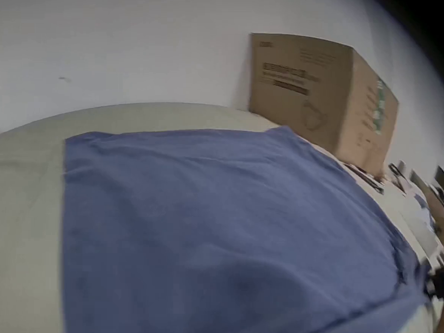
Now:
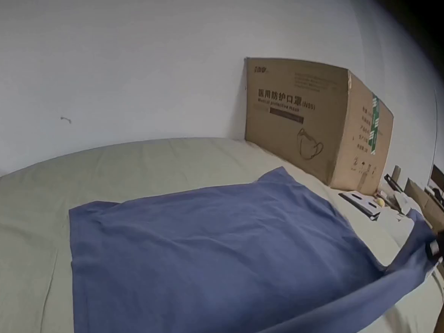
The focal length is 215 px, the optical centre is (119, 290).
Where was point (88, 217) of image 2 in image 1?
[85, 143]
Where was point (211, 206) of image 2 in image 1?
[215, 141]
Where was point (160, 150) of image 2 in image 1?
[161, 107]
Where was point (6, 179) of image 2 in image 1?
[1, 136]
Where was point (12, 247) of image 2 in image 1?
[1, 175]
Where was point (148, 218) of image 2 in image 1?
[149, 144]
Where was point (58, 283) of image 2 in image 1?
[46, 192]
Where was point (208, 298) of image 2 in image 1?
[220, 200]
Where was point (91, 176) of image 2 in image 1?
[89, 122]
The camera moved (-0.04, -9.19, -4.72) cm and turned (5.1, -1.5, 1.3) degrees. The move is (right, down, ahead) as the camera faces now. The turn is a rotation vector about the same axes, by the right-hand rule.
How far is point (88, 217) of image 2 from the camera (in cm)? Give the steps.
In image 1: (85, 143)
Lens distortion: too large to triangulate
Estimated depth ≈ 40.6 cm
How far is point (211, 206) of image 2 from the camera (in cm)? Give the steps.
In image 1: (215, 141)
Lens distortion: too large to triangulate
Estimated depth ≈ 38.9 cm
